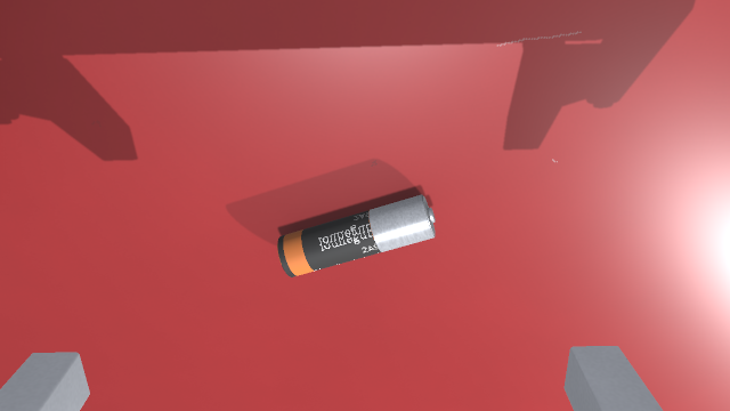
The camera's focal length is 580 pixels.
gripper translation to pixel <686, 170>:
110 mm to the right / 12 mm up / 82 mm forward
closer_to_gripper pixel <407, 313> or the battery:
The battery
fingertip aim correction toward pixel <298, 128>:
12 mm to the left / 27 mm up
pixel <298, 128> ahead of fingertips along the approach axis:
75 mm
